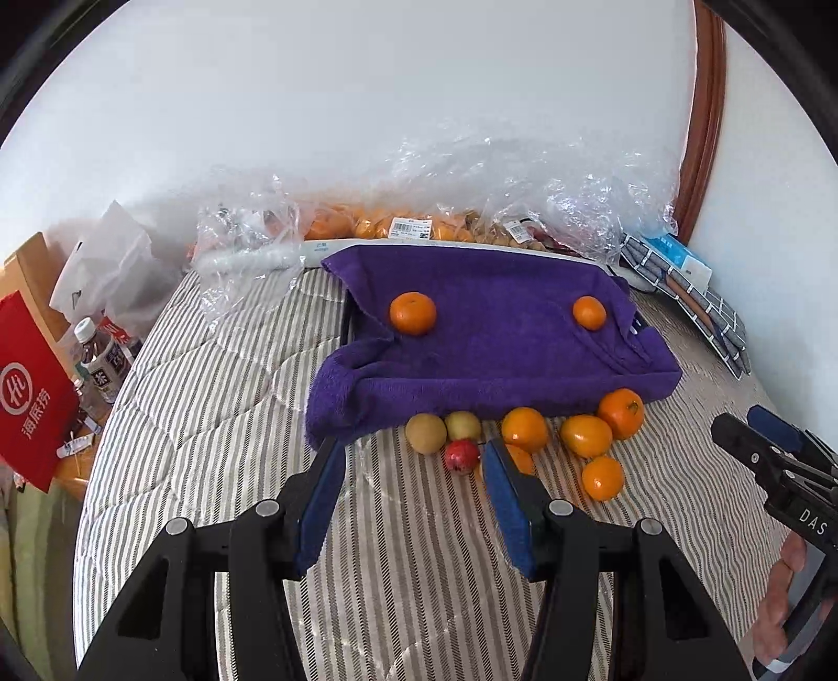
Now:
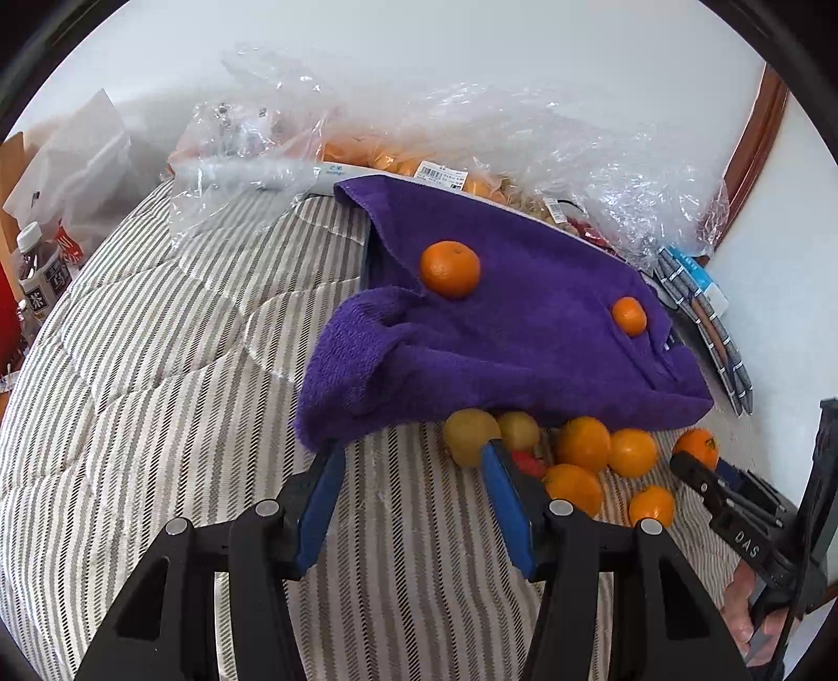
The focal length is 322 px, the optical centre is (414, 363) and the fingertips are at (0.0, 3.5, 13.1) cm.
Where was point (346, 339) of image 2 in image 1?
[328, 380]
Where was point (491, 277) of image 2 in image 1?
[453, 310]
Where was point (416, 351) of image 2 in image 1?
[374, 382]
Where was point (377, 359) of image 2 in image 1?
[347, 391]
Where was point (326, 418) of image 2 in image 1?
[324, 432]
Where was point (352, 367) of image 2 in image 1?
[333, 398]
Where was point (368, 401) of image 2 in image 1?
[350, 417]
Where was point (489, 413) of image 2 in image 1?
[439, 417]
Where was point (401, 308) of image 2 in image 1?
[372, 353]
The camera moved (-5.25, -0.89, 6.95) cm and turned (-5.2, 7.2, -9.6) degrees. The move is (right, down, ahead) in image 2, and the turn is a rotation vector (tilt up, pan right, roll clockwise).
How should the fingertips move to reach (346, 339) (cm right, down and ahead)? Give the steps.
In image 1: (328, 380)
Lens distortion: small
Without the rotation = (328, 380) rotated by (5.2, -7.2, 9.6) degrees = (284, 332)
Disparity in x = 284 − 346 = -62 px
Pixels from centre = 284 − 414 = -130 px
Depth = (focal length × move right − pixels from centre × move ahead) / disparity = (322 × (-5.25) − (-130) × 6.95) / (-62) = (-1690.5 − (-903.5)) / (-62) = -787 / (-62) = 12.7 cm
Right of the camera = (x − centre x) × depth / focal length = (346 − 414) × 12.7 / 322 = -2.7 cm
Down from the camera = (y − centre y) × depth / focal length = (339 − 363) × 12.7 / 322 = -0.9 cm
From the fingertips = (right, down, depth) − fingertips = (-2.7, -0.9, 12.7) − (0.0, 3.5, 13.1) = (-2.7, -4.4, -0.4) cm
If I closed now, would that point be between the fingertips? no
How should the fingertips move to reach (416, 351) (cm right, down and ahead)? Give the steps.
In image 1: (374, 382)
Lens distortion: small
Without the rotation = (374, 382) rotated by (5.2, -7.2, 9.6) degrees = (332, 342)
Disparity in x = 332 − 416 = -84 px
Pixels from centre = 332 − 414 = -82 px
Depth = (focal length × move right − pixels from centre × move ahead) / disparity = (322 × (-5.25) − (-82) × 6.95) / (-84) = (-1690.5 − (-569.9)) / (-84) = -1120.6 / (-84) = 13.3 cm
Right of the camera = (x − centre x) × depth / focal length = (416 − 414) × 13.3 / 322 = 0.1 cm
Down from the camera = (y − centre y) × depth / focal length = (351 − 363) × 13.3 / 322 = -0.5 cm
From the fingertips = (right, down, depth) − fingertips = (0.1, -0.5, 13.3) − (0.0, 3.5, 13.1) = (0.1, -4.0, 0.2) cm
If I closed now, would that point be between the fingertips? no
